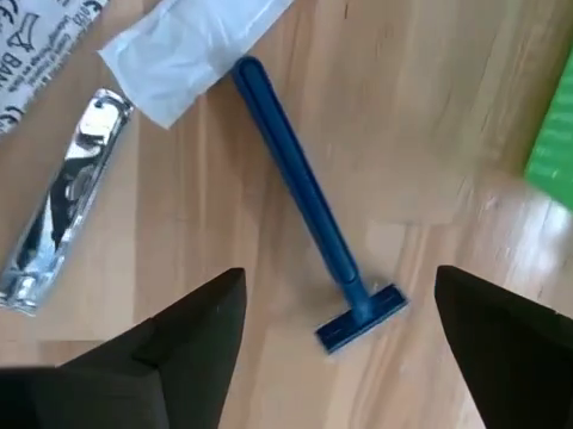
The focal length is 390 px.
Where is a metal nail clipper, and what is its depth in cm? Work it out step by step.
Location: (60, 221)
Endpoints: (11, 307), (121, 94)
Apparent size = √((121 − 11)² + (307 − 94)²) = 240 px
Real size ≈ 7.9 cm
Distance = focal length × real size / apparent size = 390 × 7.9 / 240 = 12.8 cm
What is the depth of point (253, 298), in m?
0.16
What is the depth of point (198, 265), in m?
0.15
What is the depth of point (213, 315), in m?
0.08
